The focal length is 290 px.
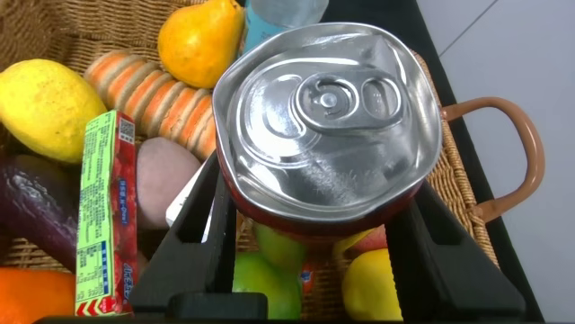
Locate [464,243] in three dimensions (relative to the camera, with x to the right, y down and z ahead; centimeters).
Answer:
(5.5, 2.4, 9.0)

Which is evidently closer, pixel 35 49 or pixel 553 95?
pixel 35 49

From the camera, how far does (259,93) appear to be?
91 mm

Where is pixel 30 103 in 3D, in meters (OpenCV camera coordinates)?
(-0.167, -0.041, 0.189)

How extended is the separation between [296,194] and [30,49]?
28.2 centimetres

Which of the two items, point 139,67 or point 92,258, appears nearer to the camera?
point 92,258

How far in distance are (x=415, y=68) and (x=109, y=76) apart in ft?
0.77

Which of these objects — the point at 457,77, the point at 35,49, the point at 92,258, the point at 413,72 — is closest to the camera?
the point at 413,72

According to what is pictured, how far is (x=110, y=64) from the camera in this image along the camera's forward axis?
238mm

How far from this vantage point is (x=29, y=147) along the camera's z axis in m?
0.20

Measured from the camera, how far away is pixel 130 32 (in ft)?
0.96

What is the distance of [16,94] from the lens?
0.19m

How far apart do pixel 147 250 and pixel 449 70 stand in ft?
1.60

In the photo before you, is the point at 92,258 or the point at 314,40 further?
the point at 92,258

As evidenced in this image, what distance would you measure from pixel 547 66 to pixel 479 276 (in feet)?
1.27

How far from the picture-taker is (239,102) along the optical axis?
0.299 feet

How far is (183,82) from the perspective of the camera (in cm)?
25.9

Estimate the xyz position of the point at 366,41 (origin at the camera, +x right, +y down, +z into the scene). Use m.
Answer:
(0.027, -0.042, 0.098)

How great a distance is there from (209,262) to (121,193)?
0.13 m

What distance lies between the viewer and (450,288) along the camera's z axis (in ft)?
0.25

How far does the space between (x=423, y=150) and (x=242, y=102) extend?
5.7 centimetres

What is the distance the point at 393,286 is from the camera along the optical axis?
0.21 meters

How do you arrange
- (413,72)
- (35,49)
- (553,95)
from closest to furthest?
(413,72), (35,49), (553,95)
